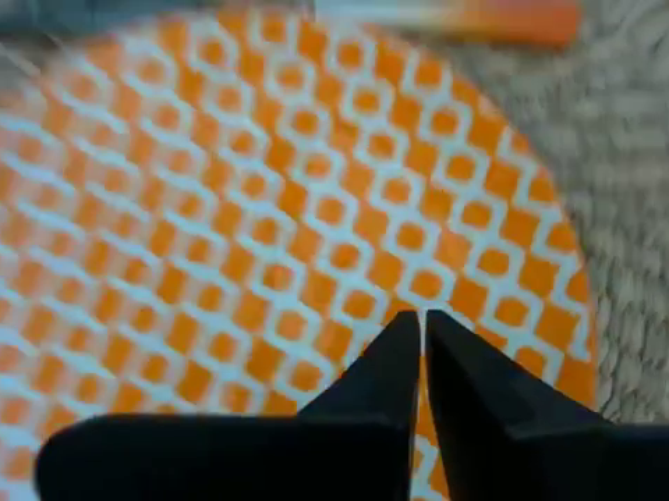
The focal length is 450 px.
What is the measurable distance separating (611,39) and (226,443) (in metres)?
0.207

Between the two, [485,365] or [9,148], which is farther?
[9,148]

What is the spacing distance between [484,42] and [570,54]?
35mm

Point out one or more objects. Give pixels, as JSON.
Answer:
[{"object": "orange-patterned plate", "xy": [208, 209]}]

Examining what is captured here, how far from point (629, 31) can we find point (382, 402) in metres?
0.193

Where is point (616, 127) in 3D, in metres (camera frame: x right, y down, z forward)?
(0.108, -0.048, 0.163)

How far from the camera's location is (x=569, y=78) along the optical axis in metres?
0.168

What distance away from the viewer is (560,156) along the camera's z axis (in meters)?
0.161

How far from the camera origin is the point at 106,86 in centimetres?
14.1

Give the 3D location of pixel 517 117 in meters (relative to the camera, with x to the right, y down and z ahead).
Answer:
(0.070, -0.051, 0.166)

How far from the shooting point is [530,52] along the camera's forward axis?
0.562 ft

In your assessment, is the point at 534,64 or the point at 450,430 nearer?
the point at 450,430

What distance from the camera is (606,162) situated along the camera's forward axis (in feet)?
0.523

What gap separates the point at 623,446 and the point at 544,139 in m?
0.154

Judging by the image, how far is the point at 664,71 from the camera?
167mm

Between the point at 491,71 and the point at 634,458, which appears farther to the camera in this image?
the point at 491,71

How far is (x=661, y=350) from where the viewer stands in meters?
0.146

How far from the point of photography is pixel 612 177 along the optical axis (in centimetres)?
15.8
